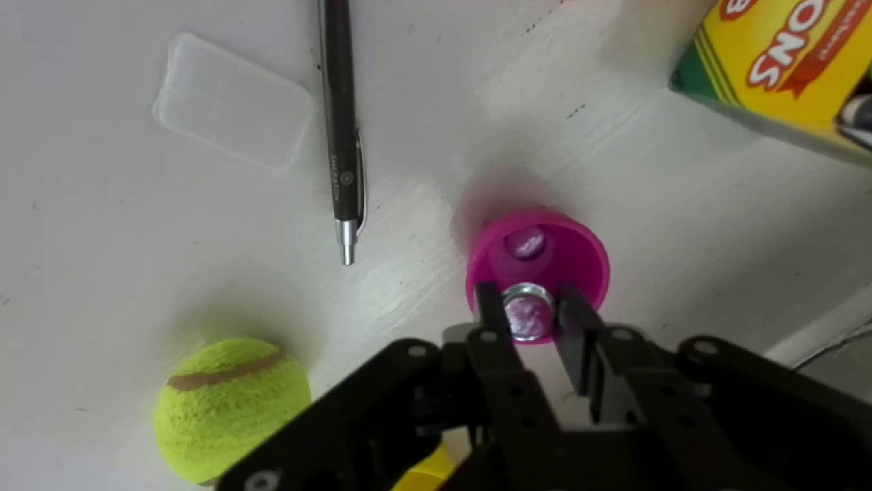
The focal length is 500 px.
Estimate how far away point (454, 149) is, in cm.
20.9
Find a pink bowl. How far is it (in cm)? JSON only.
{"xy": [592, 262], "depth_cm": 19.6}
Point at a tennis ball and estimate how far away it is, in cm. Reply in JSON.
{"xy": [231, 406], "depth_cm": 19.2}
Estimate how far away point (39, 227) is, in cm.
20.9
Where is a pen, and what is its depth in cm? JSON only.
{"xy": [340, 123], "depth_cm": 19.3}
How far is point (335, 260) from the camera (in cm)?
22.7
